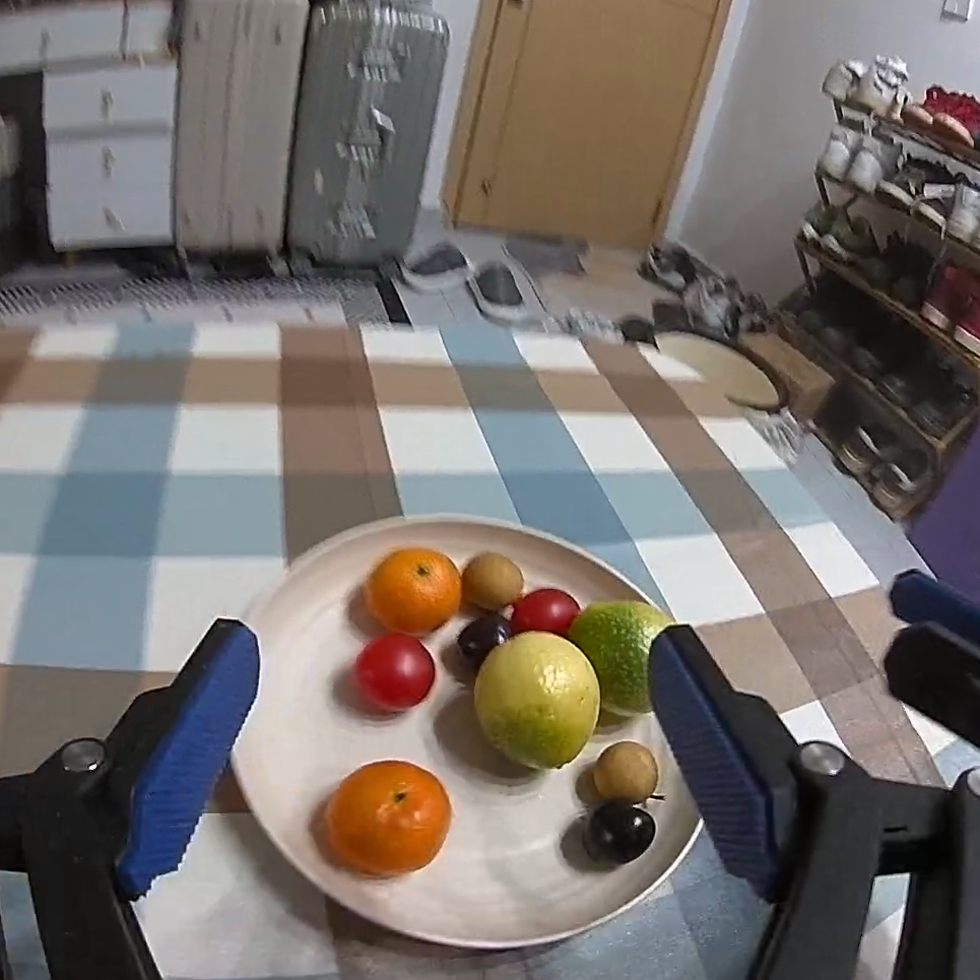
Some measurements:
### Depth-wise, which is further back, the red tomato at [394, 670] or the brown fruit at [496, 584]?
the brown fruit

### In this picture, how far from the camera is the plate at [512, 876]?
approximately 19.2 cm

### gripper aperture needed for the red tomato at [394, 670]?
approximately 3.1 cm

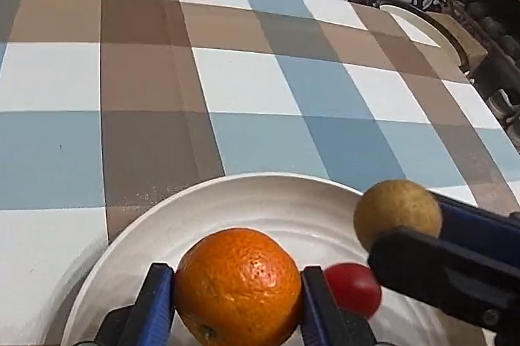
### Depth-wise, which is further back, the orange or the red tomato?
the red tomato

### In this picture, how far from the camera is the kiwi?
approximately 11.4 cm

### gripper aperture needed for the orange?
approximately 3.6 cm

